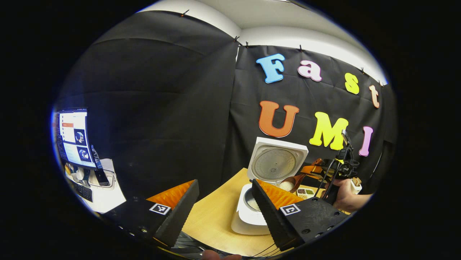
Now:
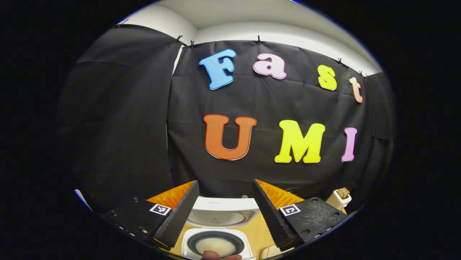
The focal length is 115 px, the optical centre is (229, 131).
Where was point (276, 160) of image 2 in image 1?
[310, 142]
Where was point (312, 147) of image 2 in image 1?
[337, 136]
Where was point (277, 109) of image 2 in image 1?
[314, 103]
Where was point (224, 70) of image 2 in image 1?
[276, 69]
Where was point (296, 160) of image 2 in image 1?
[325, 145]
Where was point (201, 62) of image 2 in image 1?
[257, 61]
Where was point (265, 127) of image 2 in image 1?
[304, 115]
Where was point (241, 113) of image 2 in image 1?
[288, 102]
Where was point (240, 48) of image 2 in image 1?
[286, 53]
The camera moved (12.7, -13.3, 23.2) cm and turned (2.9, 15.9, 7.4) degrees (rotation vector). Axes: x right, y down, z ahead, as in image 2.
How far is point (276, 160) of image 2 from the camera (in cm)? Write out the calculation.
In image 1: (310, 142)
Lens distortion: too large to triangulate
Estimated depth ≈ 63.8 cm
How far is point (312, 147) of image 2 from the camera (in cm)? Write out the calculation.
In image 1: (337, 136)
Lens distortion: too large to triangulate
Estimated depth ≈ 58.9 cm
